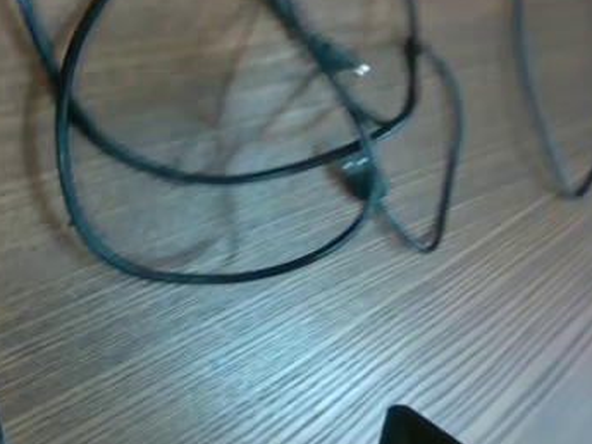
Q: What depth does the camera see the spot at pixel (277, 21) at (inches)?
A: 8.3 inches.
Q: which one is more distant the spot at pixel (415, 353) or the spot at pixel (241, 226)
A: The spot at pixel (415, 353).
Q: What depth would a depth sensor at the camera report for the spot at pixel (436, 250) (inches)?
A: 11.9 inches.
